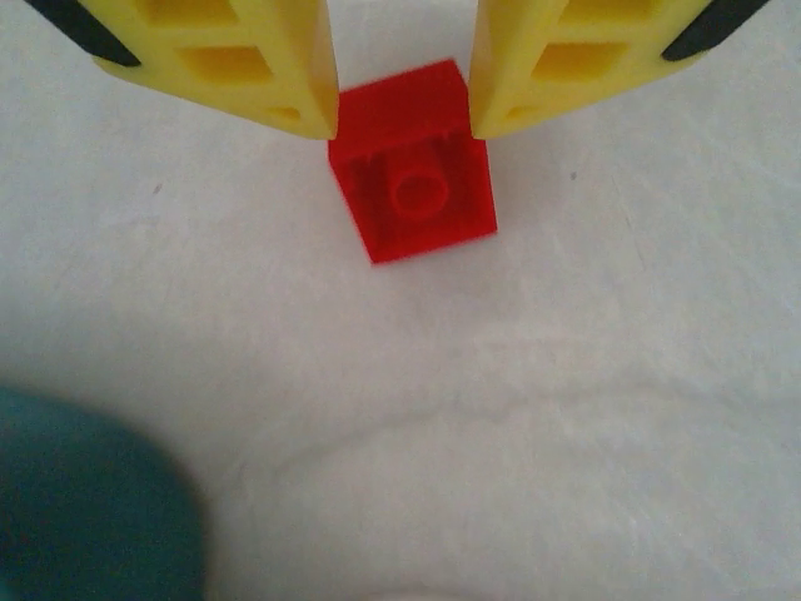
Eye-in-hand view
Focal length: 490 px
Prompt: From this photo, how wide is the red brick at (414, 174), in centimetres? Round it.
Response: 3

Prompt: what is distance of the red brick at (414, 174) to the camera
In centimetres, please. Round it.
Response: 11

